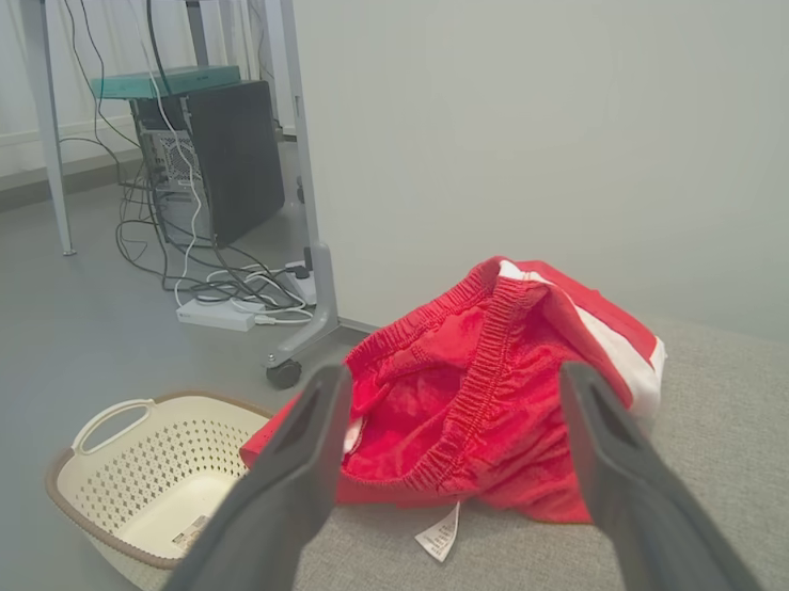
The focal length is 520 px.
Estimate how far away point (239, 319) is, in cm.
123.0
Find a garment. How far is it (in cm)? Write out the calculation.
Position in the image: (476, 392)
Endpoints: (491, 505), (513, 261)
Apparent size = sqrt((513 - 491)^2 + (505 - 261)^2) = 245 px
True size: about 13.1 cm
Distance = focal length * true size / apparent size = 520 * 13.1 / 245 = 27.8 cm
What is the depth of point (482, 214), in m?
0.872
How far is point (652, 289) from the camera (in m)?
0.794
